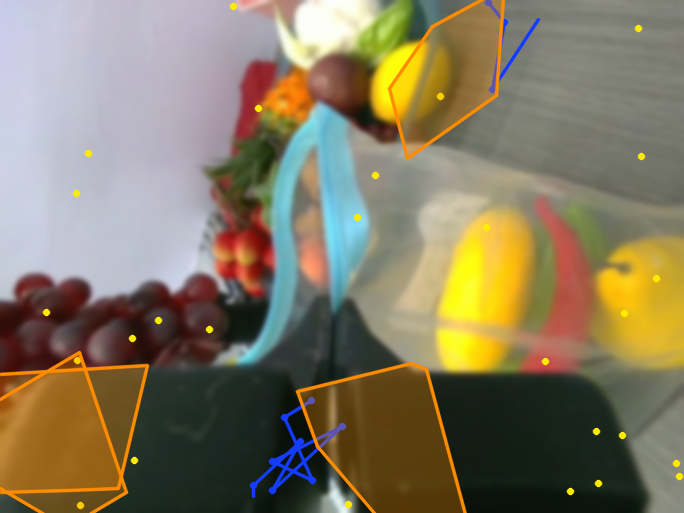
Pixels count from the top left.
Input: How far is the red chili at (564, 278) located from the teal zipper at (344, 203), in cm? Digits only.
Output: 18.1
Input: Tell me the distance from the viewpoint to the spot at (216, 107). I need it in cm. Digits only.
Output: 74.2
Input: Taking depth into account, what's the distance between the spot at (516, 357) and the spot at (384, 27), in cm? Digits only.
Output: 30.9
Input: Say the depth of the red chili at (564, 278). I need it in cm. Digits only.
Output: 26.3
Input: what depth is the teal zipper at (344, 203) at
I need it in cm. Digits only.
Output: 15.2
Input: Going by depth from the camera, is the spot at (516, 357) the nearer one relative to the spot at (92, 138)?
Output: yes
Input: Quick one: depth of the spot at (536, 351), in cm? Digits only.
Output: 26.3
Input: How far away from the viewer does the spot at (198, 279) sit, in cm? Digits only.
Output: 27.8
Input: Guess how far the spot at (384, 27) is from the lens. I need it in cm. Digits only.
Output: 38.3
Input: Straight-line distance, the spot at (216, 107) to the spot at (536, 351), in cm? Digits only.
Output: 67.5
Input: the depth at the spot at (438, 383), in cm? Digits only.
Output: 3.5
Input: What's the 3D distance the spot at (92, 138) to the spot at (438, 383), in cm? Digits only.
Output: 77.4
